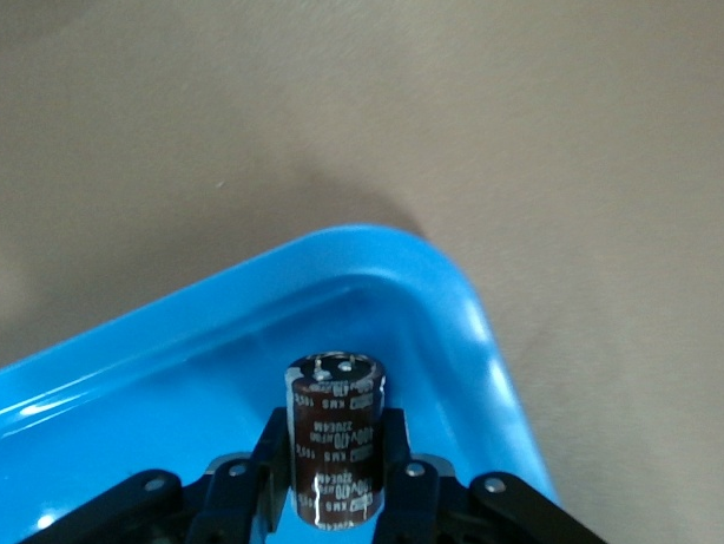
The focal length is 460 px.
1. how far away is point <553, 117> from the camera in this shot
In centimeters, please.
approx. 13.9 centimeters
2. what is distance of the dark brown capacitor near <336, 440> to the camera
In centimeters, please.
approx. 12.8 centimeters
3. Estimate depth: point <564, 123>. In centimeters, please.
approx. 13.9 centimeters
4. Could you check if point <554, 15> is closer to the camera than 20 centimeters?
yes
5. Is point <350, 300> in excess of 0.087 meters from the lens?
yes
